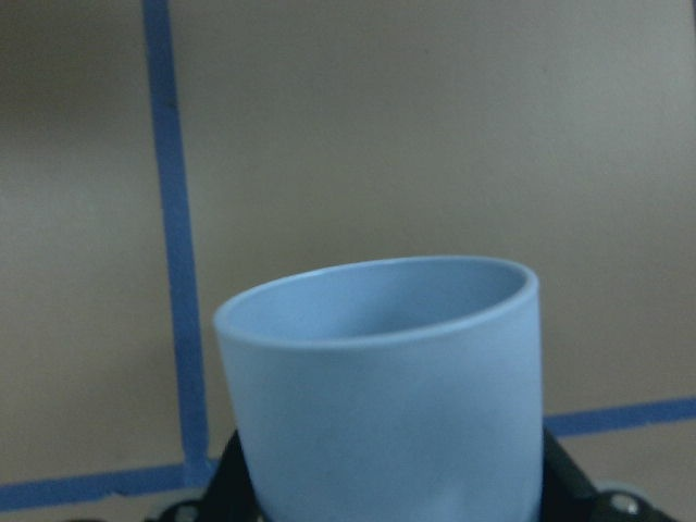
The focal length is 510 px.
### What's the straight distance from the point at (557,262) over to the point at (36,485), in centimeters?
About 22.5 cm.

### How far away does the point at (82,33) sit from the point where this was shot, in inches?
About 7.7 in.

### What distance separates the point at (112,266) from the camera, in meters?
About 0.192 m.

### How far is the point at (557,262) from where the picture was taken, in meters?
About 0.221 m.

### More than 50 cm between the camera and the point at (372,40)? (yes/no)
No.

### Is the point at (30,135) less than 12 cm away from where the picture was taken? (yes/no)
No.

